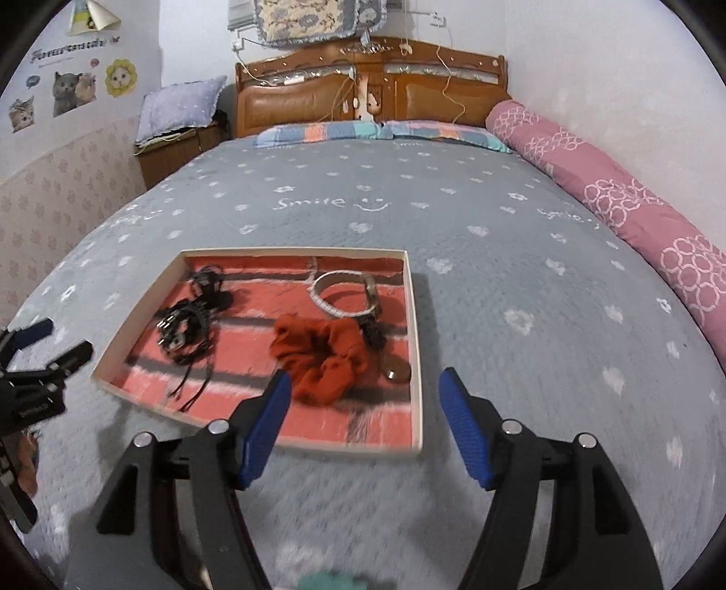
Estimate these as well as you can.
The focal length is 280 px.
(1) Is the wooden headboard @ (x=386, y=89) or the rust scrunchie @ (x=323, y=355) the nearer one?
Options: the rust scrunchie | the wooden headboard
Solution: the rust scrunchie
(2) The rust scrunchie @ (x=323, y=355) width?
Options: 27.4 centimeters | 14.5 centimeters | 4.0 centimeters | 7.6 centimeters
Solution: 7.6 centimeters
